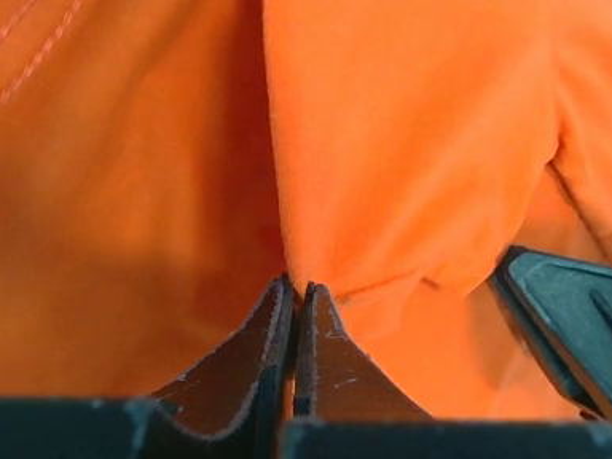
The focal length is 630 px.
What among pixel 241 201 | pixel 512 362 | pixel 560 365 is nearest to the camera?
pixel 241 201

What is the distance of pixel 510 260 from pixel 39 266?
6.73 inches

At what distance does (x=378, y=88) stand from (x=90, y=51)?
0.290 ft

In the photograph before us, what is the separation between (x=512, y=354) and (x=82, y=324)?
9.02 inches

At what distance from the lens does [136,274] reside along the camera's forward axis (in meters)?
0.168

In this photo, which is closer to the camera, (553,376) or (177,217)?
(177,217)

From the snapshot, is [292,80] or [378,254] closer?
[292,80]

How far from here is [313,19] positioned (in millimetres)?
172

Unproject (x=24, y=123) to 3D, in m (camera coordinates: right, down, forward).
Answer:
(-0.062, -0.024, 0.140)

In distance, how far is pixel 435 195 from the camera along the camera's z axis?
0.212m

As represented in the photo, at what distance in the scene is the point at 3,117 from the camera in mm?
137

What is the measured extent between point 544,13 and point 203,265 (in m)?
0.157

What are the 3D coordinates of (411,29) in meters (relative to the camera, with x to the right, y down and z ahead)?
(0.034, -0.064, 0.197)

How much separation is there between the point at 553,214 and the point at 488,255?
0.249ft

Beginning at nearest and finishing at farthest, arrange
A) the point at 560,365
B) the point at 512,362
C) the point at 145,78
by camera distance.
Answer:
the point at 145,78, the point at 560,365, the point at 512,362

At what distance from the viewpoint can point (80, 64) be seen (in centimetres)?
14.2

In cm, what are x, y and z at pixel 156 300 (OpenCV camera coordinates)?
(-4.1, 1.9, 17.2)

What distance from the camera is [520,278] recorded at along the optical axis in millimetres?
241

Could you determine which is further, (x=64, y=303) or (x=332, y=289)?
(x=332, y=289)

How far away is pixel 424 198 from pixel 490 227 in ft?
0.153

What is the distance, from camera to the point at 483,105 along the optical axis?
217 mm

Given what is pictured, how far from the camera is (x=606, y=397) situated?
23.4 centimetres

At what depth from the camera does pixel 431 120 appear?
8.13 inches
